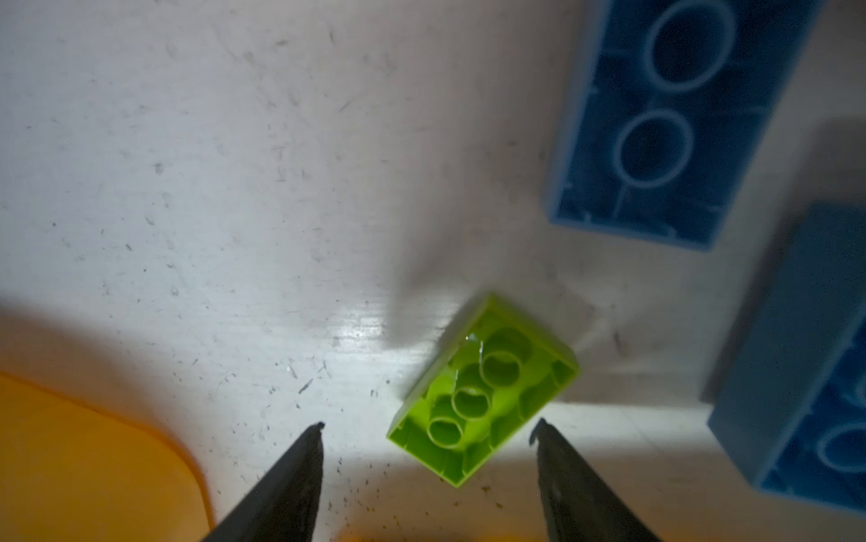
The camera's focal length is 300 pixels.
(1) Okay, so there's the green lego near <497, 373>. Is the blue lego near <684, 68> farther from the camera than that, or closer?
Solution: closer
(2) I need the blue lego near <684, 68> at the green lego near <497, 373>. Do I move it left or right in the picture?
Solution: left
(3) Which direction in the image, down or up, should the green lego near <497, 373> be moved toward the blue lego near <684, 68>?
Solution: up
